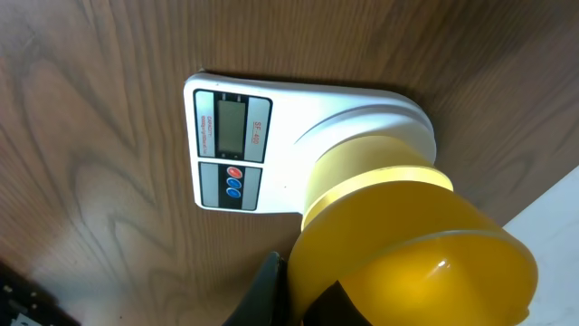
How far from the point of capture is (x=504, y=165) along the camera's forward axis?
1.142ft

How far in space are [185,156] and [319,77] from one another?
0.447 ft

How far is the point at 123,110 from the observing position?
22.0cm

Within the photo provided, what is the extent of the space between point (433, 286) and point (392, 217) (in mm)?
48

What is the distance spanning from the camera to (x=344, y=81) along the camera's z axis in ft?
0.756

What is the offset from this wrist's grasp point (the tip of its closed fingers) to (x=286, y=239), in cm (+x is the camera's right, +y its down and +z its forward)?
(-0.7, 7.1, 31.0)

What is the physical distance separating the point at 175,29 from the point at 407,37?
6.25 inches

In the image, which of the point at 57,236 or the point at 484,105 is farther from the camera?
the point at 57,236

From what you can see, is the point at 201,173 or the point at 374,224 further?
the point at 201,173

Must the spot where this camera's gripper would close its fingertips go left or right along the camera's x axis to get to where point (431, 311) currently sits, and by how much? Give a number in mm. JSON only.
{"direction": "right", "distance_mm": 50}

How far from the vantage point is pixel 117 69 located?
0.645ft

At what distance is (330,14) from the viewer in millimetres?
191

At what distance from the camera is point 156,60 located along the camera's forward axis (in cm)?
19.6

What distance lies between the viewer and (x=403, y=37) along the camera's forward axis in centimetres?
21.0

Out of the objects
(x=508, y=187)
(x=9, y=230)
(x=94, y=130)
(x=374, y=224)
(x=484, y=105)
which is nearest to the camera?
(x=374, y=224)

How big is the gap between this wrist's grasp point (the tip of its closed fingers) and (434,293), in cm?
5.2

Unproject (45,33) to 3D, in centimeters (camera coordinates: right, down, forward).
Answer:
(-14.8, -7.8, 17.4)

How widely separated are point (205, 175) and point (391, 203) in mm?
216

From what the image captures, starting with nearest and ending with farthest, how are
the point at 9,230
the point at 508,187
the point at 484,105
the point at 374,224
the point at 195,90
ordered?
the point at 374,224 → the point at 195,90 → the point at 484,105 → the point at 9,230 → the point at 508,187

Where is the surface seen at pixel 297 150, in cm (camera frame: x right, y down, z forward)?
(0.4, -1.0, 23.7)

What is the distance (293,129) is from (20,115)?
0.654 ft

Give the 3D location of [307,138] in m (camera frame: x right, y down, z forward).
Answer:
(0.012, -0.020, 0.232)

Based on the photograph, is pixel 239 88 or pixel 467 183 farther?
pixel 467 183

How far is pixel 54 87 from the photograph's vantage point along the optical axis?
0.199 m

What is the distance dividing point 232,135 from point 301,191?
7.9 cm

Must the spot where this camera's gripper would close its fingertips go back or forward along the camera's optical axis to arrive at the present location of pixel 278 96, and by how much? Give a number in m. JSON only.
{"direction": "forward", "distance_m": 0.112}

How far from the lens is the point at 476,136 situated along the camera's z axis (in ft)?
0.989
